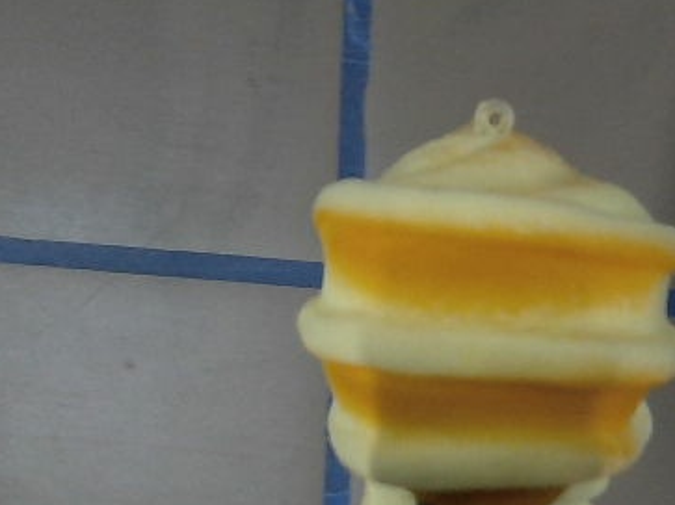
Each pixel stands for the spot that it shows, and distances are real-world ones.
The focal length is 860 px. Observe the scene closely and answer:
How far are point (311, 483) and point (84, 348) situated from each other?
10.0 cm

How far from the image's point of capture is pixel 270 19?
11.89 inches

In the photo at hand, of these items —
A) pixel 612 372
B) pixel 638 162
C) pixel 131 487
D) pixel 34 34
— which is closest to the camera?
pixel 612 372

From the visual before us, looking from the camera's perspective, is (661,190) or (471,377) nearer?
(471,377)

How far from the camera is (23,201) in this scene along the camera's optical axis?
1.082ft

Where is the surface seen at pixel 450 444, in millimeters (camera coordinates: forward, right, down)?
(129, 17, 29)

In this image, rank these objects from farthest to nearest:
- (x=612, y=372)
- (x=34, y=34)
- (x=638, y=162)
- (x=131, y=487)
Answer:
(x=131, y=487), (x=34, y=34), (x=638, y=162), (x=612, y=372)

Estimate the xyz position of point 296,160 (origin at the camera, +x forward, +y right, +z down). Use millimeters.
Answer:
(310, -14, -33)

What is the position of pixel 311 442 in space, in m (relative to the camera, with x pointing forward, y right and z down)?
(0.330, -0.010, 0.072)

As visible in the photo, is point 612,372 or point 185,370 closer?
point 612,372

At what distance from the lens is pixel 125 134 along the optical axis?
319mm

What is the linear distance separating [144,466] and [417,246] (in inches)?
9.73

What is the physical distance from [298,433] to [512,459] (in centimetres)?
20.9

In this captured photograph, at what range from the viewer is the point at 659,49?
282 mm

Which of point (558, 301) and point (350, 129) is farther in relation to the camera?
point (350, 129)

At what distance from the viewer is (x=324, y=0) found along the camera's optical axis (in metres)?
0.298

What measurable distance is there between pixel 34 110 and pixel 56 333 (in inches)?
3.29

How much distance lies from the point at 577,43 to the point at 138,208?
0.548 feet

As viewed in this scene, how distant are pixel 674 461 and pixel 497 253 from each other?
22.4cm

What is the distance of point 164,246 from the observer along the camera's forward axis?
12.78 inches

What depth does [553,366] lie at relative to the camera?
0.123m

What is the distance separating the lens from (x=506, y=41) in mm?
290

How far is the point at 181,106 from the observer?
31.3 cm
